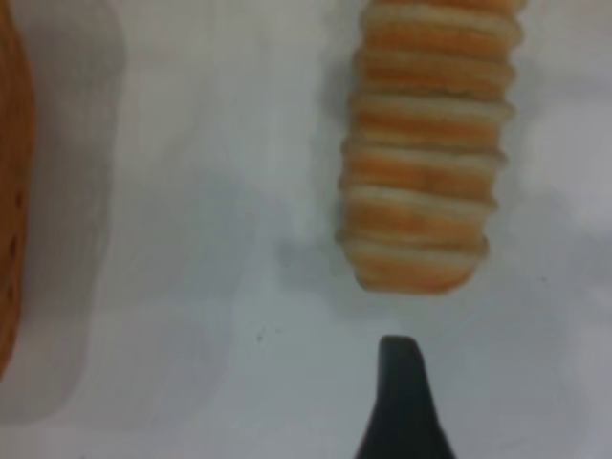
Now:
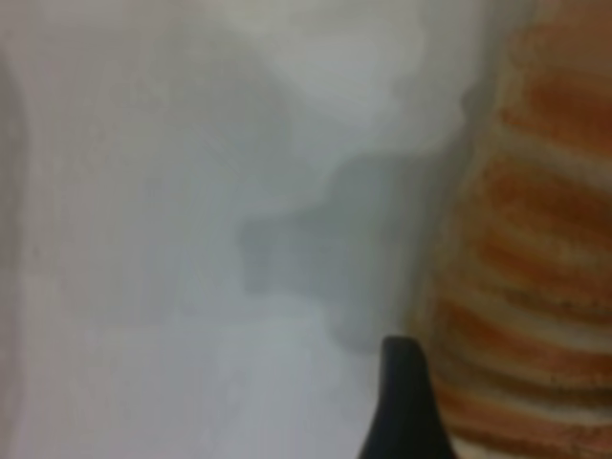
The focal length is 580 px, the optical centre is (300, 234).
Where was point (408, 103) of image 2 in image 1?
[338, 37]
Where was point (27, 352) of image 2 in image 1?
[117, 211]
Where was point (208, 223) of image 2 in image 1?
[230, 115]
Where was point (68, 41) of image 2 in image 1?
[155, 13]
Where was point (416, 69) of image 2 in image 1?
[340, 18]
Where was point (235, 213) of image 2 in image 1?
[245, 108]
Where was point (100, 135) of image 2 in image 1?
[170, 65]
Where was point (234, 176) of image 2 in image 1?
[244, 85]
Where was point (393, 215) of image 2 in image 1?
[336, 104]
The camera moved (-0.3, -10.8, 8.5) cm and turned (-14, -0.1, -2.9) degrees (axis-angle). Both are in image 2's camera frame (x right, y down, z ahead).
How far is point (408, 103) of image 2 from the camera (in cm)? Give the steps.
In image 1: (338, 37)
Lens distortion: small
With the camera's turn undone = (338, 37) rotated by (14, 0.1, 2.9) degrees = (359, -137)
Parallax in y = -137 - 103 = -240 px
Pixels from centre = -137 - 234 = -371 px
Depth = (focal length × move down - pixels from centre × move ahead) / parallax = (580 × (-10.8) - (-371) × 8.5) / (-240) = (-6264 - (-3153.5)) / (-240) = -3110.5 / (-240) = 13.0 cm
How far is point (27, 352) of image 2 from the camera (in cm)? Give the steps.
In image 1: (117, 211)
Lens distortion: small
With the camera's turn undone = (117, 211) rotated by (14, 0.1, 2.9) degrees = (115, 55)
Parallax in y = 55 - 352 = -297 px
Pixels from centre = 55 - 234 = -179 px
Depth = (focal length × move down - pixels from centre × move ahead) / parallax = (580 × (-10.8) - (-179) × 8.5) / (-297) = (-6264 - (-1521.5)) / (-297) = -4742.5 / (-297) = 16.0 cm
